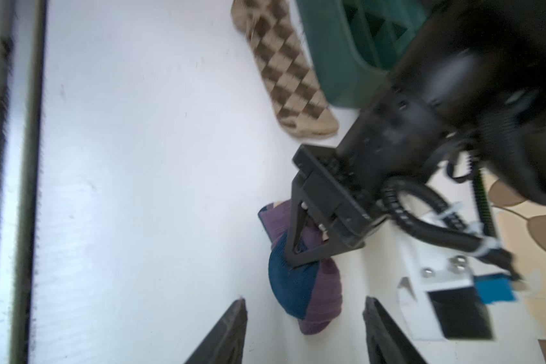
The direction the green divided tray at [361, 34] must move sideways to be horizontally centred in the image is left.
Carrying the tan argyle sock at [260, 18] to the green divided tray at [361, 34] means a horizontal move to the right in the frame.
